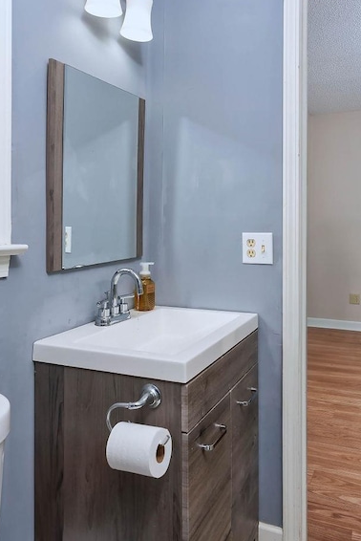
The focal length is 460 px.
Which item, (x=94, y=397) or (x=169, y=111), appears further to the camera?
(x=169, y=111)

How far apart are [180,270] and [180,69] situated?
80 centimetres

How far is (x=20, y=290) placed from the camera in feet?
4.18

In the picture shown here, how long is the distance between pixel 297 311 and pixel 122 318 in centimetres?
61

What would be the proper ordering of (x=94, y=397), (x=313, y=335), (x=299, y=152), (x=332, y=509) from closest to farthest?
(x=94, y=397), (x=299, y=152), (x=332, y=509), (x=313, y=335)

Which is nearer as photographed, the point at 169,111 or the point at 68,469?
the point at 68,469

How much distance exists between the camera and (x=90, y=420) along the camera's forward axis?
1209 mm

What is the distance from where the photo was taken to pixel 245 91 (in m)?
1.66

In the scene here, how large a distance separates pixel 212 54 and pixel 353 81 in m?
2.58

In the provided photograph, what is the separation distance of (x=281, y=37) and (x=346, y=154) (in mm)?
3529

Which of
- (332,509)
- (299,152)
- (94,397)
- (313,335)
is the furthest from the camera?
(313,335)

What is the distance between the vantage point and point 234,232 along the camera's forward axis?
1720mm

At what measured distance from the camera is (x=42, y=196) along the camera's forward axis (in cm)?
133

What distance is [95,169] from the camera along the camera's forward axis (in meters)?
1.53

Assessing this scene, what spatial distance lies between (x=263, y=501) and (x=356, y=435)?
105 centimetres

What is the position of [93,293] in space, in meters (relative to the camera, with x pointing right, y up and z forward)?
(-0.29, -0.07, 1.58)

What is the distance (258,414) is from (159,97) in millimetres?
1277

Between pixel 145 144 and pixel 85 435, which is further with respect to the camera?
pixel 145 144

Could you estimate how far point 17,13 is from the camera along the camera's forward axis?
120 centimetres

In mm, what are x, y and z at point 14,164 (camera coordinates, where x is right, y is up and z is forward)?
(-434, 280, 1230)

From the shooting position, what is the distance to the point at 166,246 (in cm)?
186

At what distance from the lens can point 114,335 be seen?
1488 millimetres

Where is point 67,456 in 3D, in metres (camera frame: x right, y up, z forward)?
(-0.29, -0.48, 1.26)
